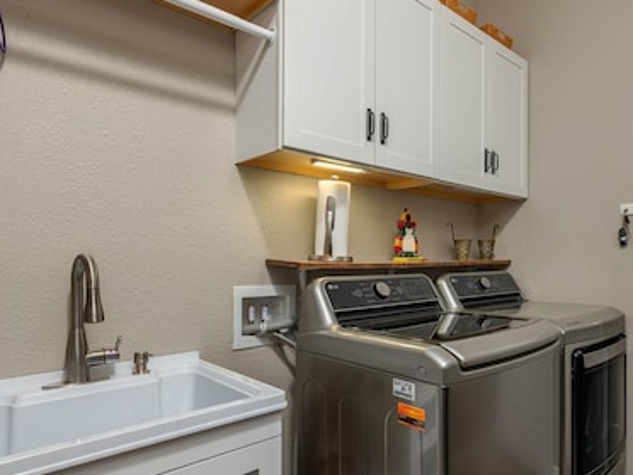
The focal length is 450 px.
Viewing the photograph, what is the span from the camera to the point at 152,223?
1.57 metres

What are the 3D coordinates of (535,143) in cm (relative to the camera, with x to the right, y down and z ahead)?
(123, -53, 236)

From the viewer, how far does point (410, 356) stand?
1.15 meters

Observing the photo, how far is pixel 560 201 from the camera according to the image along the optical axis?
222 cm

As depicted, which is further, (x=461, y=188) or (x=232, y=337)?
(x=461, y=188)

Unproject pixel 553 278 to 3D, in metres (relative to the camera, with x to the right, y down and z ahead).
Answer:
(1.29, 0.22, 2.23)

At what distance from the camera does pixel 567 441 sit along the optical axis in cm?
143

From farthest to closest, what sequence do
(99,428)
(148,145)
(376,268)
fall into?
(376,268) → (148,145) → (99,428)

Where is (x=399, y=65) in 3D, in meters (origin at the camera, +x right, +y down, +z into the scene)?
(0.35, -0.69, 1.82)

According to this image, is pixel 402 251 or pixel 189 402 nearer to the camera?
pixel 189 402

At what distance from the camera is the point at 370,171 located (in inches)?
71.6

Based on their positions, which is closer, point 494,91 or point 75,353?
point 75,353

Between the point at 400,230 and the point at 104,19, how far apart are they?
1.37 metres

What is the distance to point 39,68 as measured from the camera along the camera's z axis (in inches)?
56.6

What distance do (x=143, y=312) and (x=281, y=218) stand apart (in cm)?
60

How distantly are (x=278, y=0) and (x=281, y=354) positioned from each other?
4.09 feet

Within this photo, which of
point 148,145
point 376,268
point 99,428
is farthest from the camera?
point 376,268

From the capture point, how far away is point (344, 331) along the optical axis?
56.9 inches

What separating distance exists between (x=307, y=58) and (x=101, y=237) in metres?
0.85

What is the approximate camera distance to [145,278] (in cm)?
155

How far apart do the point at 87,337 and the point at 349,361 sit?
765 mm

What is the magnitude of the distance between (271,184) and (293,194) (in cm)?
10

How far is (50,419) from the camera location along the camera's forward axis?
1286 mm
